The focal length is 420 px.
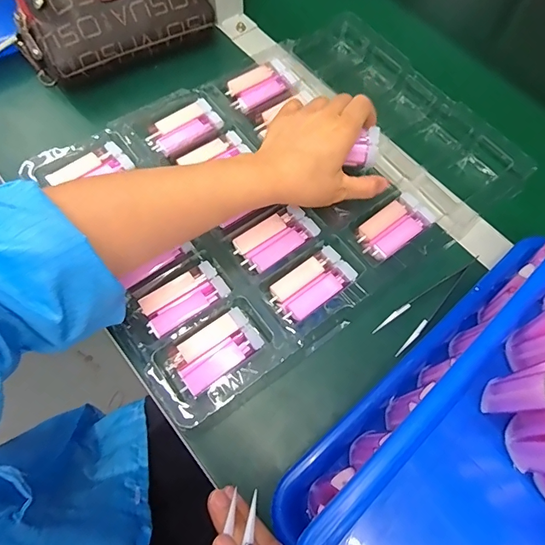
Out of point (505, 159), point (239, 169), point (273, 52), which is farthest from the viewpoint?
point (273, 52)

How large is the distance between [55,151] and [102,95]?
0.432ft

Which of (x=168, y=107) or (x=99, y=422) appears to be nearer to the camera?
(x=168, y=107)

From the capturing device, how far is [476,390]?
0.832 feet

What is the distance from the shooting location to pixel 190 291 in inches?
13.70

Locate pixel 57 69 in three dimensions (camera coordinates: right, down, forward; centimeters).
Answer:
(-21.3, -20.1, 42.0)

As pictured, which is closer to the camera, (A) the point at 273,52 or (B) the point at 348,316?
(B) the point at 348,316

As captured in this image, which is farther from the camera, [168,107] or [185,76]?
[185,76]

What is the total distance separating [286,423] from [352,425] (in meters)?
0.05

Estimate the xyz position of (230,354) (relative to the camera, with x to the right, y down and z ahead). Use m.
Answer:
(-0.033, 0.064, 0.329)

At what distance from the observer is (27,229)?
0.24 m

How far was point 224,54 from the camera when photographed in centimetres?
48.7

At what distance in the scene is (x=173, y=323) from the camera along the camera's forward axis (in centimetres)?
33.3

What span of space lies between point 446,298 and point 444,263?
3.8cm

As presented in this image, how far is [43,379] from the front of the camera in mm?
1072

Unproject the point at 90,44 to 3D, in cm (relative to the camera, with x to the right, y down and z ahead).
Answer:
(-18.1, -22.7, 42.0)

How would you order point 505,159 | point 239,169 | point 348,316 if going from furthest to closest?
point 505,159 > point 348,316 > point 239,169

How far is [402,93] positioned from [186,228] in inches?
12.49

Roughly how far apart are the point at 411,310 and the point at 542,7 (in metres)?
1.27

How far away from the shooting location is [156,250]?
303mm

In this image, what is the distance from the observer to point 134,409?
19.22 inches

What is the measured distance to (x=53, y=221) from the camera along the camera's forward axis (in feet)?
0.80

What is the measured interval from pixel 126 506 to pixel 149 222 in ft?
0.74
